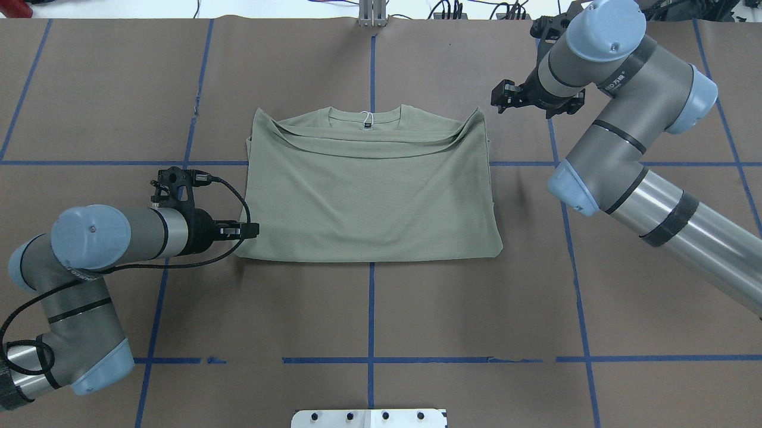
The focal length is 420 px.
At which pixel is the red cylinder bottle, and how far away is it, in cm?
(11, 9), 112.2 cm
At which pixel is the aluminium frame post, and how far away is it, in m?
(372, 13), 0.991 m
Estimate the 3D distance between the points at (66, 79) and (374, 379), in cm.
97.6
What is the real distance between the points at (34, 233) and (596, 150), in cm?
102.0
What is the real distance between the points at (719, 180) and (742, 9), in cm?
66.5
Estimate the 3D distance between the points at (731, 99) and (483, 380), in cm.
87.9
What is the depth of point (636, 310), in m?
0.793
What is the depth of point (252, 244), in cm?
80.8
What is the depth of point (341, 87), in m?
0.972
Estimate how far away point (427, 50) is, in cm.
101.4
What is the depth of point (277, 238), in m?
0.817
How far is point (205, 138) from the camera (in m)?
0.922
